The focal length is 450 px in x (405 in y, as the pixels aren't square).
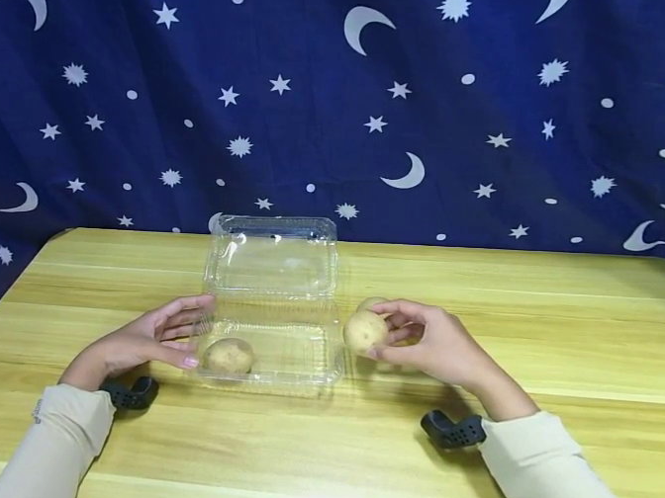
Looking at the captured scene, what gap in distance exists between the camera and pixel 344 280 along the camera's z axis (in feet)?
2.285

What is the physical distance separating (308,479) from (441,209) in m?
0.449

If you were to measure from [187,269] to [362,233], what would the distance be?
0.953 feet

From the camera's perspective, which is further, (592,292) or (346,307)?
(592,292)

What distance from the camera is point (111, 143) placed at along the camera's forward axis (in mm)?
622

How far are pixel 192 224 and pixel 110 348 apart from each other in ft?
1.028

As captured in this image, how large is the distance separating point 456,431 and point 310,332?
208mm

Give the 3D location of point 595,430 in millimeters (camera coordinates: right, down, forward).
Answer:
(269, 208, 555)

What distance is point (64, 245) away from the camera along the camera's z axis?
69.6cm

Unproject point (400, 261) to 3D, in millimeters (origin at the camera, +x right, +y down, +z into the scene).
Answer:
(104, 20, 745)

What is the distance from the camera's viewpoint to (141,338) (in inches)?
19.27

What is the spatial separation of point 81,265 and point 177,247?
0.154 m

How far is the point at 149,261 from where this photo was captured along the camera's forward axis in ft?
2.279

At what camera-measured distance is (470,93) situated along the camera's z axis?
552 millimetres

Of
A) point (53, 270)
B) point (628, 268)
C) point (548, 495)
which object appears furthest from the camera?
point (628, 268)

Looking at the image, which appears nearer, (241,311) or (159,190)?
(241,311)

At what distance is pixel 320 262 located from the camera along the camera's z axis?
25.20 inches

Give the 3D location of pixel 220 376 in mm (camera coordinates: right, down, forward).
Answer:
(-130, 163, 528)

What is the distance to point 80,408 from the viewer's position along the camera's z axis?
419 millimetres

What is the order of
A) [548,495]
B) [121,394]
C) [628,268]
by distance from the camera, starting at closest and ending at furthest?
1. [548,495]
2. [121,394]
3. [628,268]

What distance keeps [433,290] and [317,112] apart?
32.3 cm

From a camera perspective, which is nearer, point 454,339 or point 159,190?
point 454,339

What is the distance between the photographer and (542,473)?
1.374 ft
